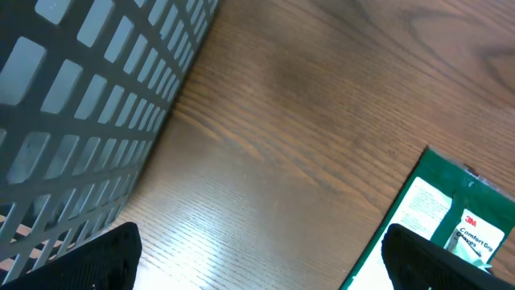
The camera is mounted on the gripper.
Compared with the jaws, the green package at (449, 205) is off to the right.
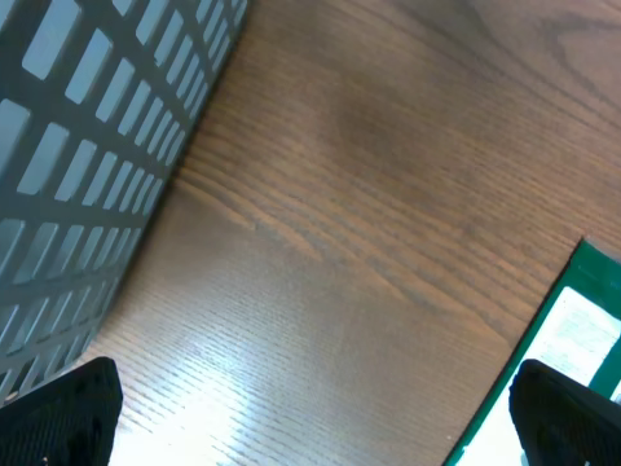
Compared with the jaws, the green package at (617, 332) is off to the right.
